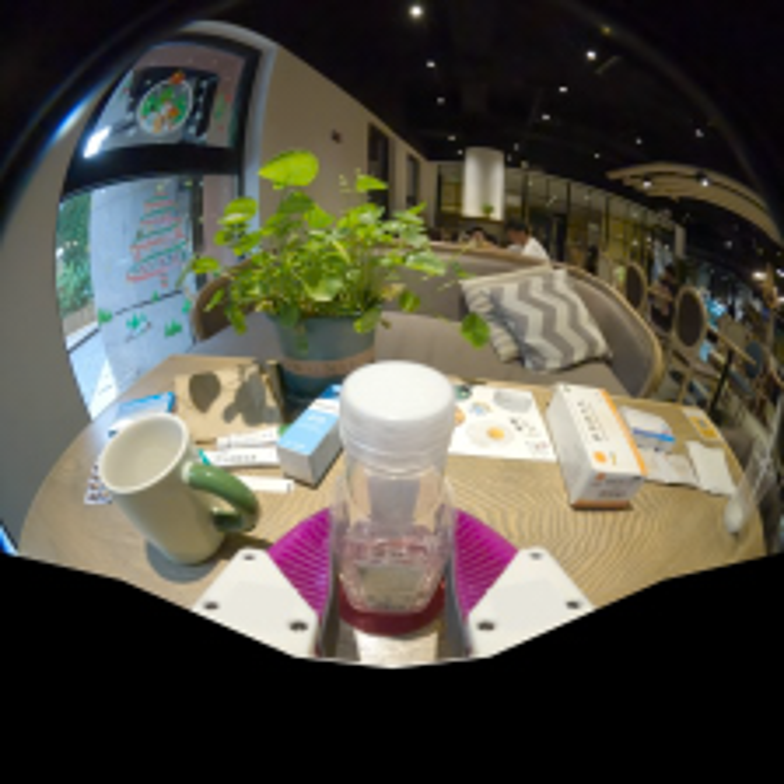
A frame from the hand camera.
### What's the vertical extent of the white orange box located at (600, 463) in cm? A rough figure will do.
Roughly 5 centimetres.

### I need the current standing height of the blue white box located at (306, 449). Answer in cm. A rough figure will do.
Roughly 4 centimetres.

